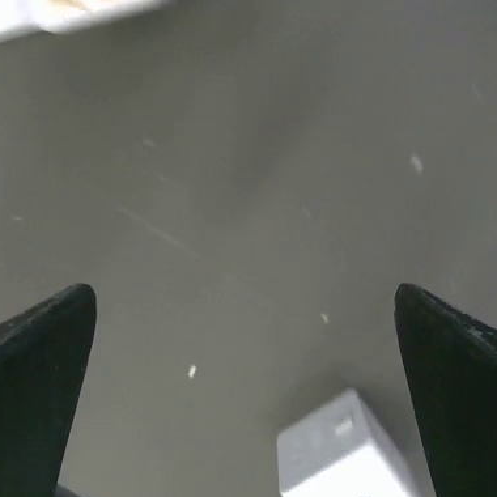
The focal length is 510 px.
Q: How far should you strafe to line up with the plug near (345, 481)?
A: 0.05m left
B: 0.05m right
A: B
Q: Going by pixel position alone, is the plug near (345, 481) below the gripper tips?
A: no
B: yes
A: B
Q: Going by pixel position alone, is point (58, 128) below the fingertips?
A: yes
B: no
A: B
